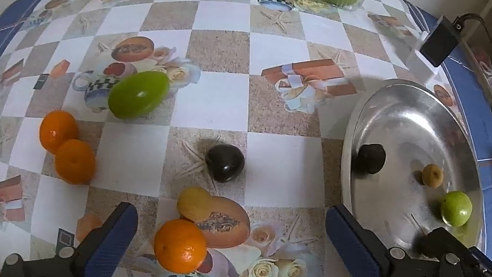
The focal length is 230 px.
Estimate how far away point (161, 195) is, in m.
0.164
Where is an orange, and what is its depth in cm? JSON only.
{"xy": [179, 243], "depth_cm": 12.4}
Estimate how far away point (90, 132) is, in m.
0.182
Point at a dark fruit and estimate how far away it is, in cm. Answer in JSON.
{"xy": [224, 160], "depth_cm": 15.6}
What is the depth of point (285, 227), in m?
0.158
